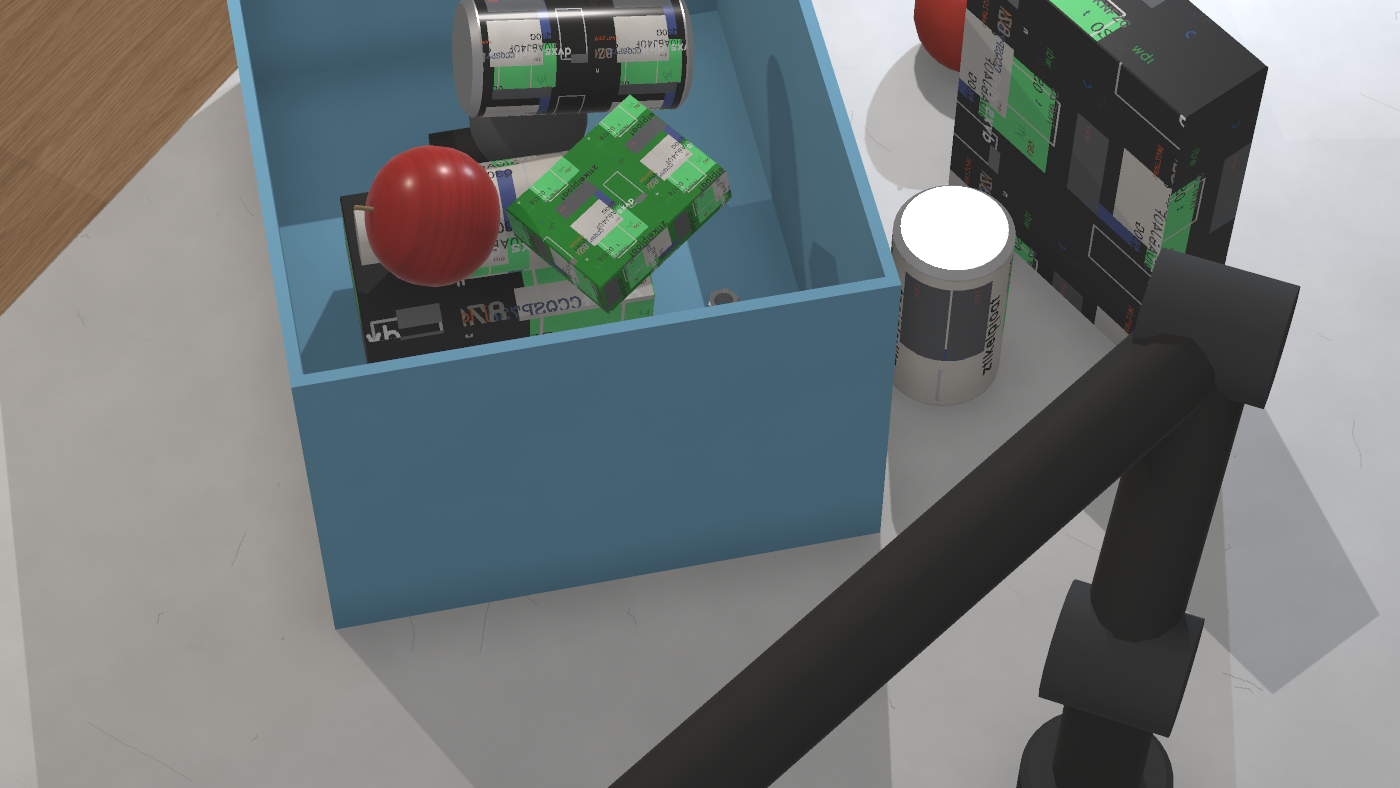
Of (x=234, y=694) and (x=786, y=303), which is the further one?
(x=234, y=694)

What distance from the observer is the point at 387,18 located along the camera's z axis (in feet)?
6.104

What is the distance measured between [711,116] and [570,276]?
273 mm

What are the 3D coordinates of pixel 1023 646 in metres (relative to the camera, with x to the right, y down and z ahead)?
(0.172, 0.134, 1.651)

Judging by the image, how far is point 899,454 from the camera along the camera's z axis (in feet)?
5.656

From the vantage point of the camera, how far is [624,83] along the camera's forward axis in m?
1.674

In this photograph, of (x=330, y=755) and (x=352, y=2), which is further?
(x=352, y=2)

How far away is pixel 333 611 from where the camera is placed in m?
1.643

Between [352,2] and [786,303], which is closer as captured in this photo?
[786,303]

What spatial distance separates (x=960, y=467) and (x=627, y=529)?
202mm

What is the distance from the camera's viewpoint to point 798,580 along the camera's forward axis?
1.675 metres

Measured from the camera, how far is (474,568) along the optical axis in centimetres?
163.8

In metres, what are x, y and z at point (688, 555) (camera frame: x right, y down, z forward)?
(-0.006, 0.087, 1.672)

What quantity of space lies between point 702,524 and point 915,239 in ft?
0.624

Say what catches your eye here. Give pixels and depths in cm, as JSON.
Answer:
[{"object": "box", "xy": [619, 203], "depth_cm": 161.8}]

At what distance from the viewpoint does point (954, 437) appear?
1.731 m

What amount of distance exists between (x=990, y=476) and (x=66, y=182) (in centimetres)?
158.1

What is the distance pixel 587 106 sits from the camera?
5.519 feet
